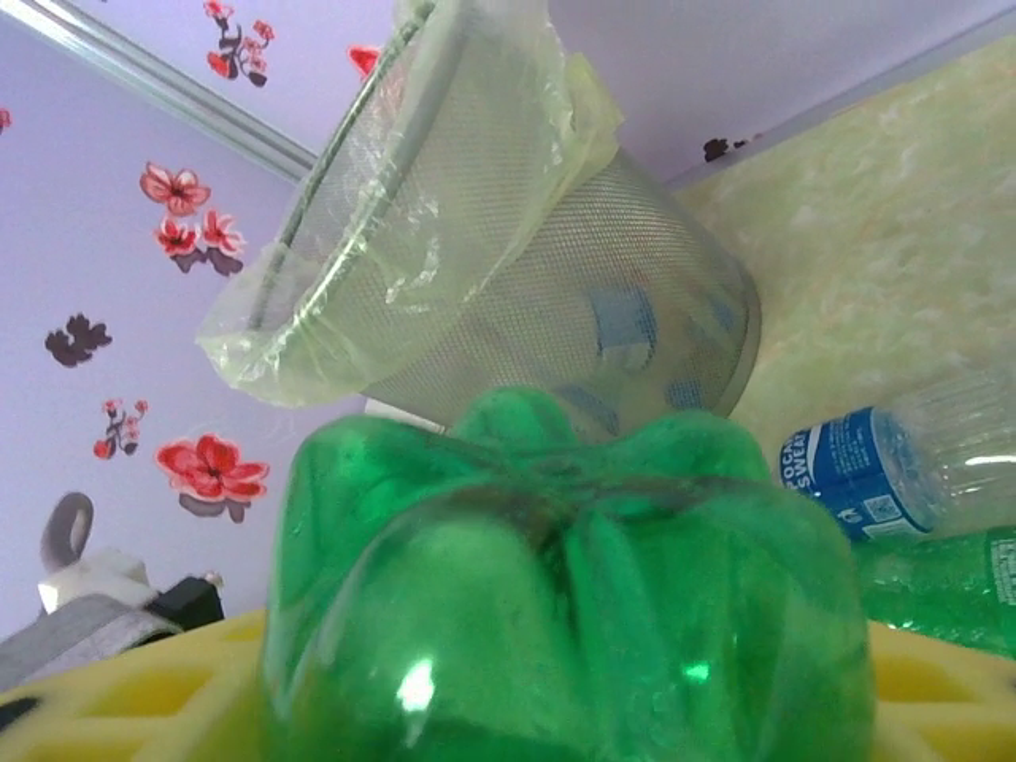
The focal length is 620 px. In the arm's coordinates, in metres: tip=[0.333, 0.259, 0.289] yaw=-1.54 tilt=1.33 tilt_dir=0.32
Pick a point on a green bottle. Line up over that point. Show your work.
Green bottle: pixel (461, 615)
Going straight down, the gripper lands: right of the picture
Offset right in the picture ≈ 0.026 m (measured parallel to the ground, though from here the point appears left of the landing spot)
Offset up in the picture ≈ -0.015 m
Picture right, in the arm's axes = (cos(yaw), sin(yaw)) = (cos(-1.54), sin(-1.54)) = (0.031, -1.000)
Picture up, in the arm's axes = (-sin(yaw), cos(yaw)) = (1.000, 0.031)
Move = offset right × picture right + offset up × picture up = 0.026 × (0.031, -1.000) + (-0.015) × (1.000, 0.031) = (-0.014, -0.026) m
New position = tip + move = (0.333, 0.259) + (-0.014, -0.026) = (0.319, 0.233) m
Distance to move = √((-0.014)² + (-0.026)²) = 0.030 m
Already lined up (within 0.02 m)? 0.030 ≥ 0.02, so no
